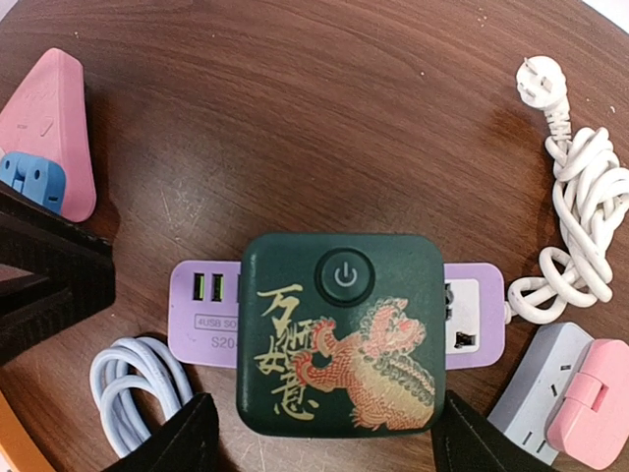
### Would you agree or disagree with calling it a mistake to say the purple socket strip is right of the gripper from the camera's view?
agree

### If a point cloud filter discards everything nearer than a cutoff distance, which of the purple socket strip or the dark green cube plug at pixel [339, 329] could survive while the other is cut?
the purple socket strip

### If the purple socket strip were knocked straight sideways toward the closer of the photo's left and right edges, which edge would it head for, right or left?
left

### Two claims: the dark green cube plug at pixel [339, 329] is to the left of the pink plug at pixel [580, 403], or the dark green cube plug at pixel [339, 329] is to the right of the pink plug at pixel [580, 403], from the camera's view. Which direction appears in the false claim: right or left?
right

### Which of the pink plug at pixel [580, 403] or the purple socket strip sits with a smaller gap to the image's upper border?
the purple socket strip

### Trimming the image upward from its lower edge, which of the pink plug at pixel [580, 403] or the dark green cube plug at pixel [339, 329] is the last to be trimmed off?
the dark green cube plug

